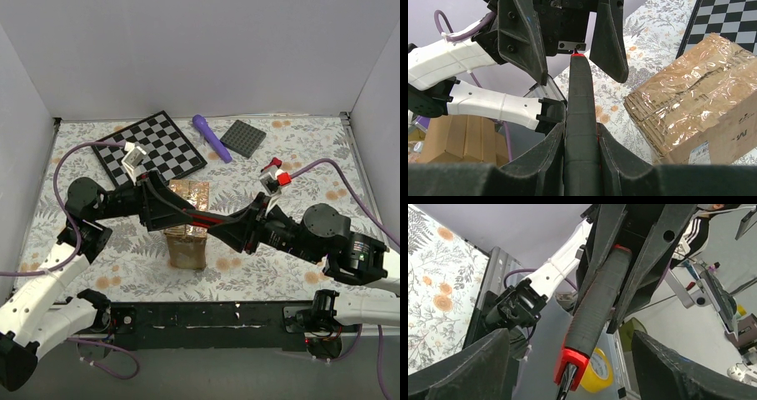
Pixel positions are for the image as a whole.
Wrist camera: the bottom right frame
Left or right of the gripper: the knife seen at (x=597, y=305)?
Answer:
Compared with the jaws, the knife seen at (x=597, y=305) is off to the right.
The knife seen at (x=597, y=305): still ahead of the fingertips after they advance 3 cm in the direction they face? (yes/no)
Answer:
no
